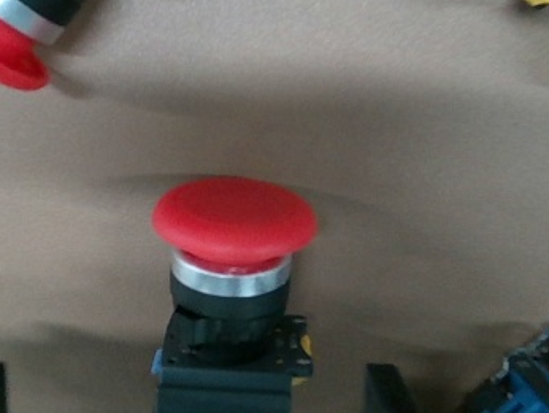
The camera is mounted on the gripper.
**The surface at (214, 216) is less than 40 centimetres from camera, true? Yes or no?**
Yes.

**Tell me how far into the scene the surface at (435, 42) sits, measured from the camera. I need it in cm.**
15.6

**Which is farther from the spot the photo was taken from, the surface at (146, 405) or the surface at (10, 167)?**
surface at (146, 405)

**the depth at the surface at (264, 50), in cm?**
15.4

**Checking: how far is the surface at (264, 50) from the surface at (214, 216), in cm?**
4.4

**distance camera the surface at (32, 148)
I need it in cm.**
15.9

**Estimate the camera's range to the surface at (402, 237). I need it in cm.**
17.3

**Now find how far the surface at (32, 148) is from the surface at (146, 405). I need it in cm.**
8.4

